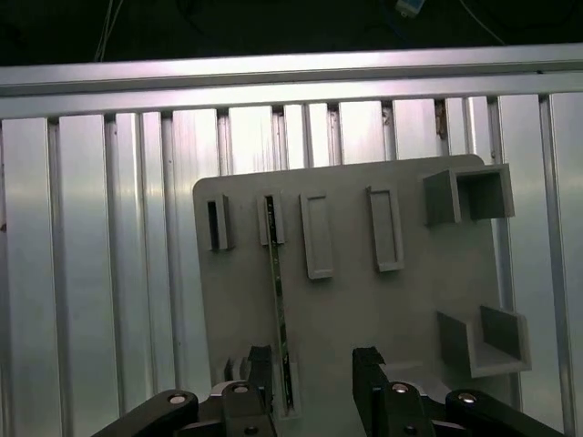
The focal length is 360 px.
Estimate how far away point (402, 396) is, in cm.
9.8
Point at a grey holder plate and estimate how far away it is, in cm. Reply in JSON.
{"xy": [363, 287], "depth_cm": 25.0}
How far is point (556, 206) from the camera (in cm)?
26.7
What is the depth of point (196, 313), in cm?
25.4
